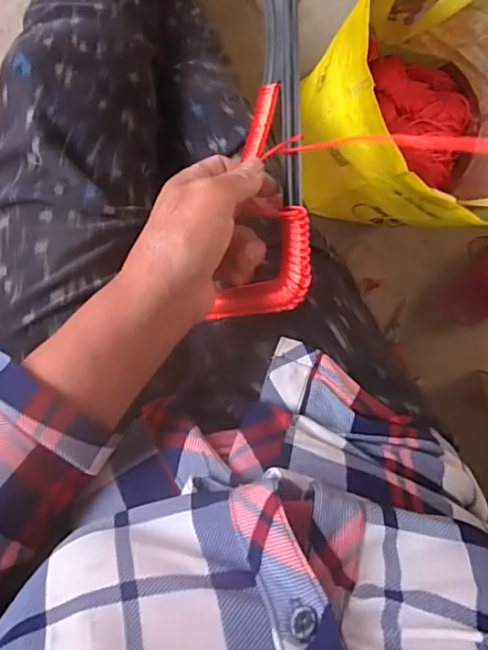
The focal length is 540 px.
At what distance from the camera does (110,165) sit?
388mm

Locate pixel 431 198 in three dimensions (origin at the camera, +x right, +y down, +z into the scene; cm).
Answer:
(17.9, -12.4, 51.6)

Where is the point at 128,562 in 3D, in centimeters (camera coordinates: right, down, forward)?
(-5.5, 10.8, 26.7)

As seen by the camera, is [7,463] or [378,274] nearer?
[7,463]

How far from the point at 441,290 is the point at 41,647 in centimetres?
65.8

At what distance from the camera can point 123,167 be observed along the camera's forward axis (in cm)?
39.5

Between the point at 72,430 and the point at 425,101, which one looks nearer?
the point at 72,430

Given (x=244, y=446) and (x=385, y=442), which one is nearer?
(x=244, y=446)

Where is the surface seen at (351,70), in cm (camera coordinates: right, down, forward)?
(10.6, -25.2, 50.7)

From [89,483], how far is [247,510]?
4.33 inches

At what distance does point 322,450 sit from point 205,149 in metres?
0.259

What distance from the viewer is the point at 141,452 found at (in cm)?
34.0

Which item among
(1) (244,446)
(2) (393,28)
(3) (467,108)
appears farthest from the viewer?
(3) (467,108)

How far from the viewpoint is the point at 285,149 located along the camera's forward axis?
364 mm

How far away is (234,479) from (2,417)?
13.0 centimetres

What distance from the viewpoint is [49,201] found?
0.362 metres

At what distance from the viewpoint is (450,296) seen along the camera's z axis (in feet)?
2.503

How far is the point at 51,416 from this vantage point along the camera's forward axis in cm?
28.7

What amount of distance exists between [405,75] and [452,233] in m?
0.231

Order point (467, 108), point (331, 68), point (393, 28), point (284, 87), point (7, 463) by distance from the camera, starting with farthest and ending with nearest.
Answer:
1. point (467, 108)
2. point (393, 28)
3. point (331, 68)
4. point (284, 87)
5. point (7, 463)

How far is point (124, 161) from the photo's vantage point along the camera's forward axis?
395 mm

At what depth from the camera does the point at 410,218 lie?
597mm

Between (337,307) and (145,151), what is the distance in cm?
19.8
